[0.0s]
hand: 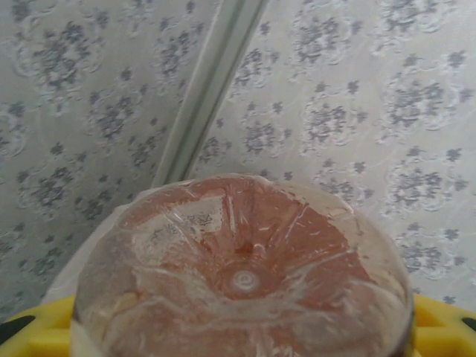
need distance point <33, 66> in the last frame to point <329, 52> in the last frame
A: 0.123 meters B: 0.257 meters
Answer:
B
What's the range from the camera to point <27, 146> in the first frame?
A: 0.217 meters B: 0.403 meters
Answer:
A
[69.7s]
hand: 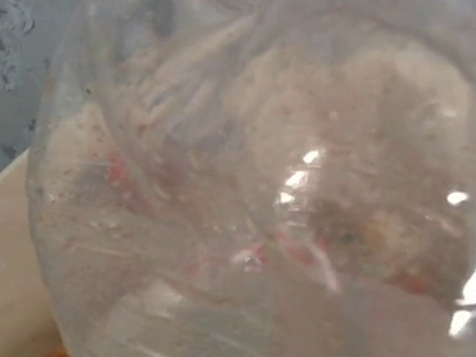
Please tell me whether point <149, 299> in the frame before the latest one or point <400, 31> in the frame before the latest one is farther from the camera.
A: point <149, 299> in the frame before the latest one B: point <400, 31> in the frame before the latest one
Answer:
B
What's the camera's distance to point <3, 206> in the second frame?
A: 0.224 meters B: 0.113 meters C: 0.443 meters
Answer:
A
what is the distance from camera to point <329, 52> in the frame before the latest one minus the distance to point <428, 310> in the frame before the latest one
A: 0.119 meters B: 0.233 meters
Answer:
B
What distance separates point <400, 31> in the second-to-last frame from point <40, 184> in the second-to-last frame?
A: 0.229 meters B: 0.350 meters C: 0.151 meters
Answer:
B
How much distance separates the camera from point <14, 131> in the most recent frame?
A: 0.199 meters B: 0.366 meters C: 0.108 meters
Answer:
B
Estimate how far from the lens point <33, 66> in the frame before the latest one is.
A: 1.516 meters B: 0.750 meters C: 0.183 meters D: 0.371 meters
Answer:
C
